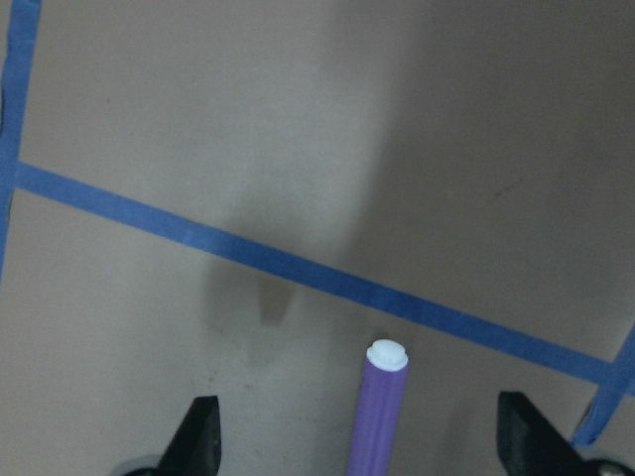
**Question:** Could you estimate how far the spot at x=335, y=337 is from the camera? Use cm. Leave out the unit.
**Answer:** 17.7

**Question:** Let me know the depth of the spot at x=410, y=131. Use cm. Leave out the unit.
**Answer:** 15.5

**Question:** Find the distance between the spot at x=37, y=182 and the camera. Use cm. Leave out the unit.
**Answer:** 16.9

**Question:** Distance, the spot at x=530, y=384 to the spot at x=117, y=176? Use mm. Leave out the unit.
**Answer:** 173

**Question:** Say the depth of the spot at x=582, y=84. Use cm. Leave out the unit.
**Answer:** 14.8

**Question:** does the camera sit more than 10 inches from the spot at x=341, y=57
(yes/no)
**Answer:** no

